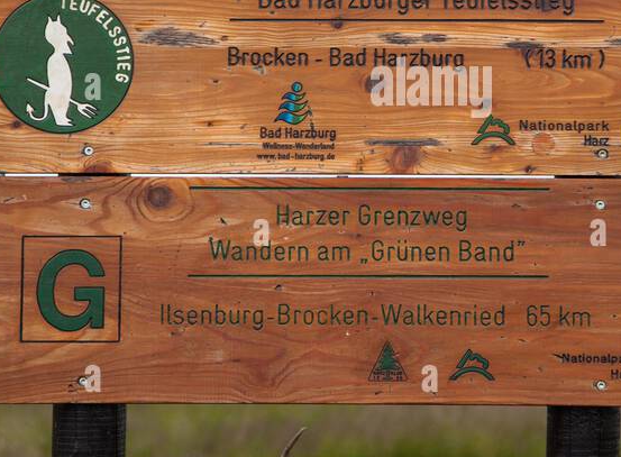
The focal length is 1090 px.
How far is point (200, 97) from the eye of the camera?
4225 millimetres

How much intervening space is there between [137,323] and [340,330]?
0.77m

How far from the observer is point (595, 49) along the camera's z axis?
4073 mm

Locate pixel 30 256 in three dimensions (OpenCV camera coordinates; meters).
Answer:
(-1.05, 0.10, 4.29)

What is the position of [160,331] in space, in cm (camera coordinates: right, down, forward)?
(-57, 39, 427)

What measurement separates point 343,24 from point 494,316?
1.26 metres

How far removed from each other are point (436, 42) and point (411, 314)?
105 centimetres

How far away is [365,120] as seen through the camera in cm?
417

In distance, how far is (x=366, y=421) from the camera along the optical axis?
967 centimetres

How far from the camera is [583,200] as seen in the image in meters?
4.10

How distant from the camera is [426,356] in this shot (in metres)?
4.15

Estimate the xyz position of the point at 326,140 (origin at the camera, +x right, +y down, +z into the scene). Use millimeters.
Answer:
(61, -336, 4181)

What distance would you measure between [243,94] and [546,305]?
1418 mm

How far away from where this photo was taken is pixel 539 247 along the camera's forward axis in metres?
4.12

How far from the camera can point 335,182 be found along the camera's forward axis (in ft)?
13.8

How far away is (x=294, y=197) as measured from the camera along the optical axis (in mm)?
4200

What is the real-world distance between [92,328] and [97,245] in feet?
1.04

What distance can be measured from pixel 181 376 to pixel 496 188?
55.0 inches
